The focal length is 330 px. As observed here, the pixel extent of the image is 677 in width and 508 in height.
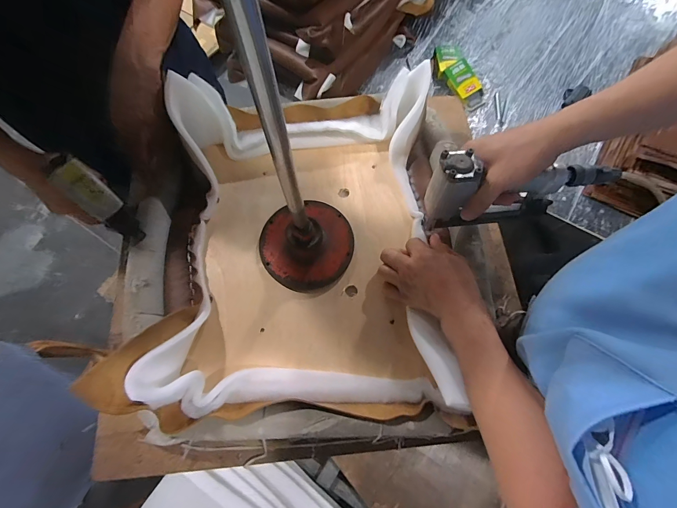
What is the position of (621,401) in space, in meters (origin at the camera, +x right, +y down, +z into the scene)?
(0.155, 0.081, 0.179)

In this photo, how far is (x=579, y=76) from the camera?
1.054 m

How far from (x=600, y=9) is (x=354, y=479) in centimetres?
183.6

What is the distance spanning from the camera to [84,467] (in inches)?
30.36

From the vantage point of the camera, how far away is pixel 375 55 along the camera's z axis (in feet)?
3.478

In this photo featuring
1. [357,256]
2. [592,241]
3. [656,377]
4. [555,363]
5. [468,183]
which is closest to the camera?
[656,377]

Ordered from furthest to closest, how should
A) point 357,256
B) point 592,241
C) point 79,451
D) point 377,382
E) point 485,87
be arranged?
point 485,87
point 592,241
point 79,451
point 357,256
point 377,382

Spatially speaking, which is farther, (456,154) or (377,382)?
(377,382)

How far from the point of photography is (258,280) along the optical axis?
1.651ft

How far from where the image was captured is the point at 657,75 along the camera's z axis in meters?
0.308

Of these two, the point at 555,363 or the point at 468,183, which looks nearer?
the point at 555,363

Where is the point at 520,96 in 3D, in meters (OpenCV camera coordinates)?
(0.580, -0.502, 1.040)

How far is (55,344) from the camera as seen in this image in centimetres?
104.9

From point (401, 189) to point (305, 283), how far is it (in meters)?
0.223

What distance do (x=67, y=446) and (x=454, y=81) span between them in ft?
4.639

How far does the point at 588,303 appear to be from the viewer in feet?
0.923

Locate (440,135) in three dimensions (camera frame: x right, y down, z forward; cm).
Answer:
(17.7, -20.5, 56.4)

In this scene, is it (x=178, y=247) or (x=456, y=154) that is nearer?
(x=456, y=154)

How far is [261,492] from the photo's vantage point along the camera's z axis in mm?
924

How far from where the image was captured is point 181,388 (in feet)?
1.282

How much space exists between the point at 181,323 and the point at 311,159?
338 millimetres

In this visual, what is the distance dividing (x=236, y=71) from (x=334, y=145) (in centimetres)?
73.1

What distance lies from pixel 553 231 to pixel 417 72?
667 mm
